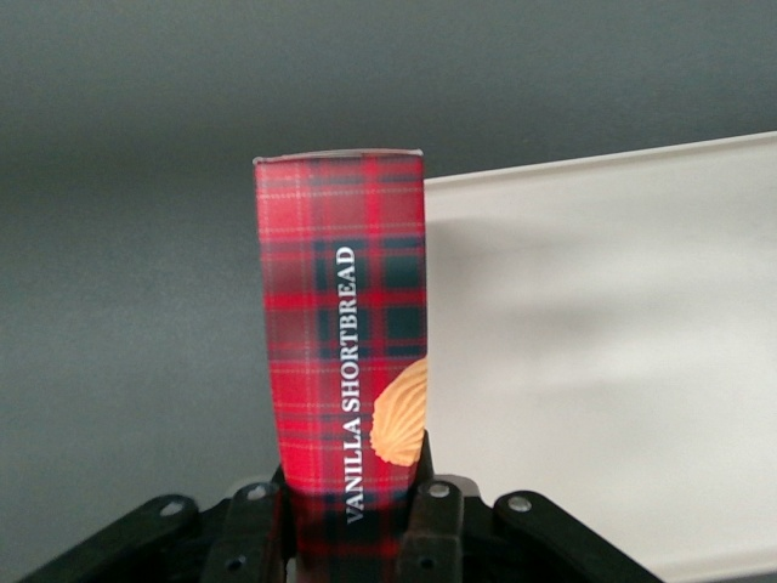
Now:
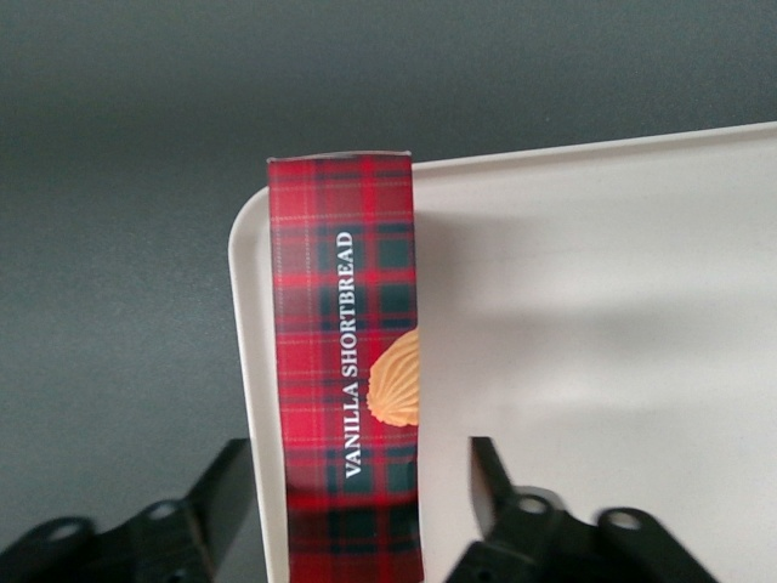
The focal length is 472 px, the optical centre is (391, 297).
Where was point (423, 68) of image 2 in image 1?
[425, 101]
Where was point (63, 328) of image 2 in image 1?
[136, 320]
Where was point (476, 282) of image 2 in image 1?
[472, 273]
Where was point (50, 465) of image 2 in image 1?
[130, 432]
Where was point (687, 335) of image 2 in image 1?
[639, 311]
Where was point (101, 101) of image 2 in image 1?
[161, 132]
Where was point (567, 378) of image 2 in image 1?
[546, 347]
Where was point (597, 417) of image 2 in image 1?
[570, 377]
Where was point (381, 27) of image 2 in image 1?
[391, 68]
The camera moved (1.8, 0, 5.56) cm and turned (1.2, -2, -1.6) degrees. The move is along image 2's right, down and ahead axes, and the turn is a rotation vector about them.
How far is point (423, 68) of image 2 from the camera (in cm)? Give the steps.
In image 1: (425, 101)
Lens distortion: small
Corrected for the turn = (425, 101) rotated by (-1.2, 2, 1.6) degrees = (447, 113)
Shift in y = 113 − 68 = 45 px
Pixels from centre = 113 − 297 = -184 px
Depth = (focal length × move down − pixels from centre × move ahead) / shift = (472 × 0 − (-184) × 5.56) / 45 = (0 − (-1023.04)) / 45 = 1023.04 / 45 = 22.7 cm
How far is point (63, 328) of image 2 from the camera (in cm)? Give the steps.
In image 1: (136, 320)
Lens distortion: small
Corrected for the turn = (136, 320) rotated by (-1.2, 2, 1.6) degrees = (156, 323)
Shift in x = 156 − 63 = 93 px
Pixels from centre = 156 − 391 = -235 px
Depth = (focal length × move right − pixels from centre × move ahead) / shift = (472 × 1.8 − (-235) × 5.56) / 93 = (849.6 − (-1306.6)) / 93 = 2156.2 / 93 = 23.2 cm
